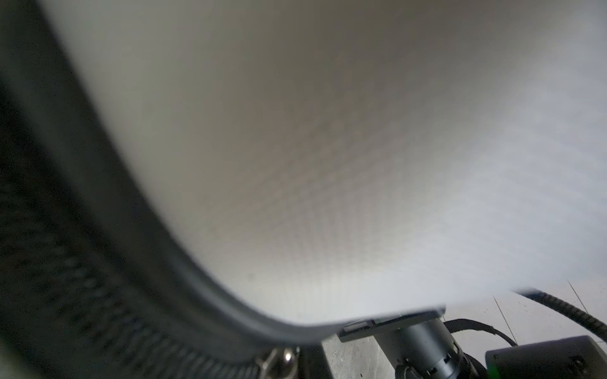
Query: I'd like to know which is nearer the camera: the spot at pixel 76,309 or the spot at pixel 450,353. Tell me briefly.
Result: the spot at pixel 76,309
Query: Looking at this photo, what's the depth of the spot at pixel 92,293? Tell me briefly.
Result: The depth is 54 millimetres.
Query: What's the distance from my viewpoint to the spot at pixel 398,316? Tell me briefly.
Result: 178 millimetres from the camera.
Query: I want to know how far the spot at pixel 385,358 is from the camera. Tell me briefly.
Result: Close to 320 millimetres.
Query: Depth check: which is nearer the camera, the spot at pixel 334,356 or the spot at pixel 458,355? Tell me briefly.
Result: The spot at pixel 458,355 is closer.
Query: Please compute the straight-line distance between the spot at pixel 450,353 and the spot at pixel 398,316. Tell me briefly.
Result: Best guess: 53 millimetres.
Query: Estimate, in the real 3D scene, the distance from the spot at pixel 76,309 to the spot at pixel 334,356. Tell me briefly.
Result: About 250 millimetres.
